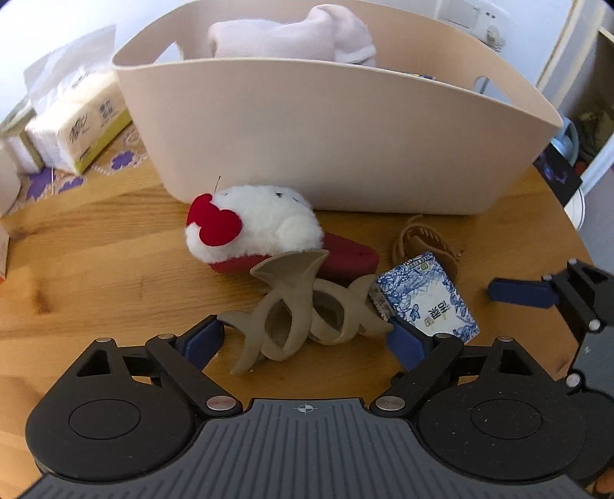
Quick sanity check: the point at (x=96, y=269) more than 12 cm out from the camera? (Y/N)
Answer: Y
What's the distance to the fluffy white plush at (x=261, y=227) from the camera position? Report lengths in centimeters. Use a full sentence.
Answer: Relative to the camera, the fluffy white plush at (x=261, y=227) sits at a depth of 14.3 cm.
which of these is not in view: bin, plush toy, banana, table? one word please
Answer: banana
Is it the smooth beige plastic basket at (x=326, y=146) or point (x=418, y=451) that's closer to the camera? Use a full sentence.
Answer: The nearer to the camera, of the smooth beige plastic basket at (x=326, y=146) and point (x=418, y=451), is point (x=418, y=451).
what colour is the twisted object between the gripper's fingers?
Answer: greyish brown
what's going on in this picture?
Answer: a black gripper is reaching toward a grey-brown twisted object on a wooden table, with a plush toy, a small blue and white patterned item and a big plastic bin nearby.
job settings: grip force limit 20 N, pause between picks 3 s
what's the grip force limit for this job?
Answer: the grip force limit is 20 N.
